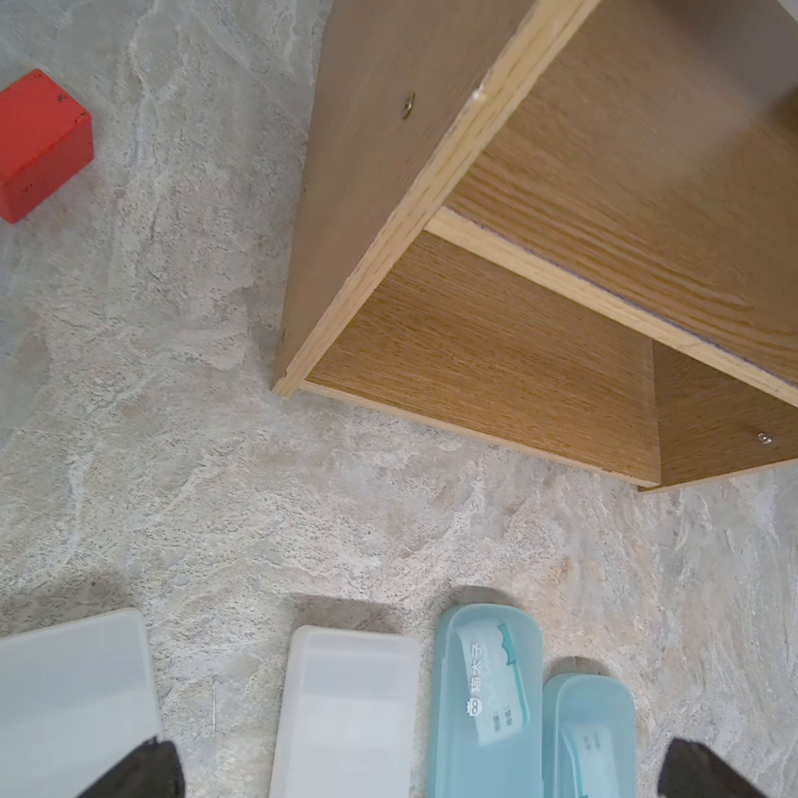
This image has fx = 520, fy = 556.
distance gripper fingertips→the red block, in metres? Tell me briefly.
Distance is 0.292 m.
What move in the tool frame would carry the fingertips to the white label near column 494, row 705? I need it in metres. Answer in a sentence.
Shift 0.041 m to the right, 0.173 m down and 0.154 m forward.
